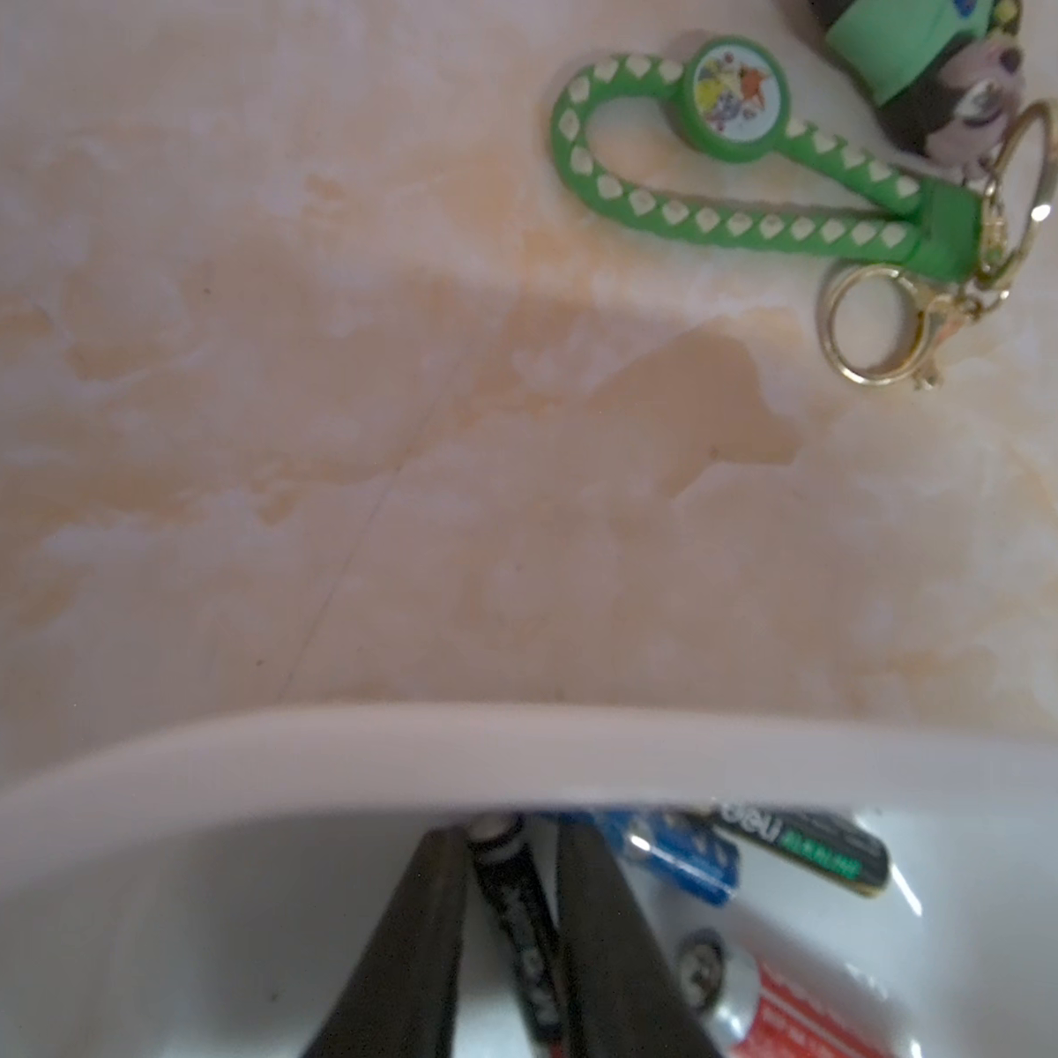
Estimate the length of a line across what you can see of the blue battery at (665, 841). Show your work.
Real span ≈ 2.4 cm
Endpoints: (608, 810), (737, 880)
Span in the image = √((737 − 608)² + (880 − 810)²) = 147 px
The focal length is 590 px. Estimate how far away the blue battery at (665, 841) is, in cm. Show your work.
Distance = focal length × real span ÷ span in the image = 590 × 2.4 ÷ 147 = 9.6 cm
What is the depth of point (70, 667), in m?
0.095
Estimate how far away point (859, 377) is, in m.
0.122
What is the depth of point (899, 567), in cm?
12.1
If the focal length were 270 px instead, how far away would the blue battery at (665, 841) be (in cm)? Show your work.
Distance = focal length × real span ÷ span in the image = 270 × 2.4 ÷ 147 = 4.4 cm
